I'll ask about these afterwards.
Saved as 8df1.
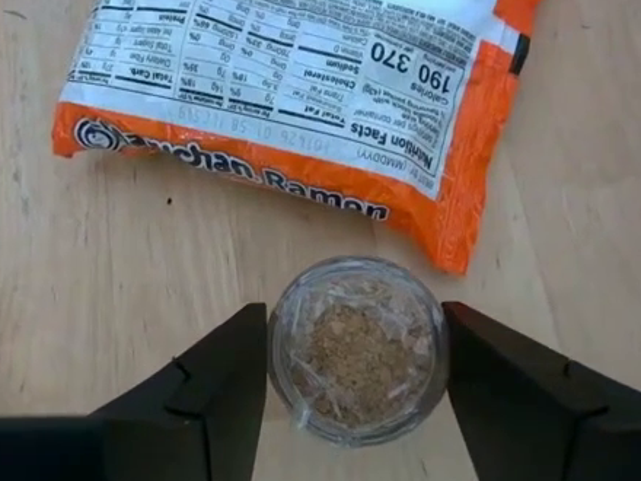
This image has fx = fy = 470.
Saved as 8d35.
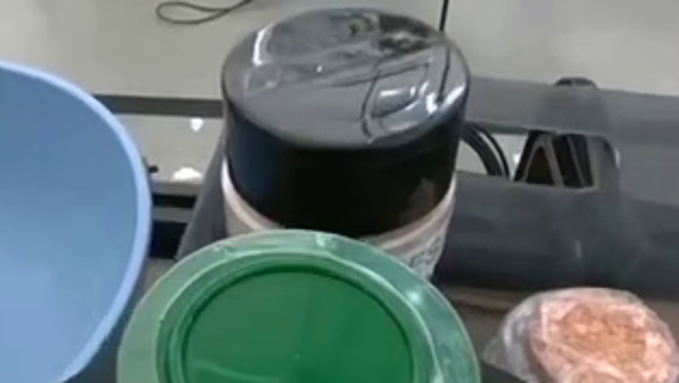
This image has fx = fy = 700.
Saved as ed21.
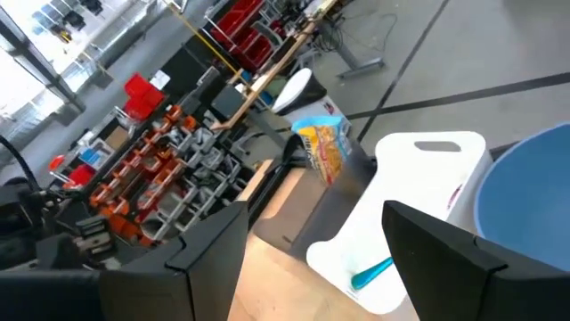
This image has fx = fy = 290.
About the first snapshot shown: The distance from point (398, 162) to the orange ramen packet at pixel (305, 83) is 3.4 centimeters.
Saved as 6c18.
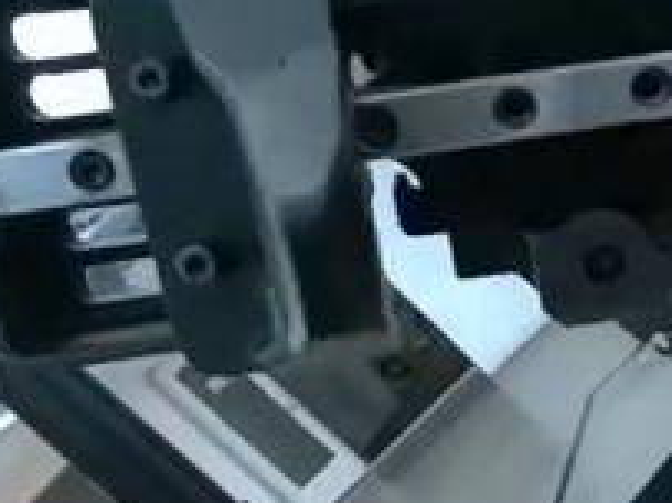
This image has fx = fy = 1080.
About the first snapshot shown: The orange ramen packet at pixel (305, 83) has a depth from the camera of 13.2 centimeters.
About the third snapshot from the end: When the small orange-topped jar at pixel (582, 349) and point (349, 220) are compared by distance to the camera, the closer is point (349, 220).
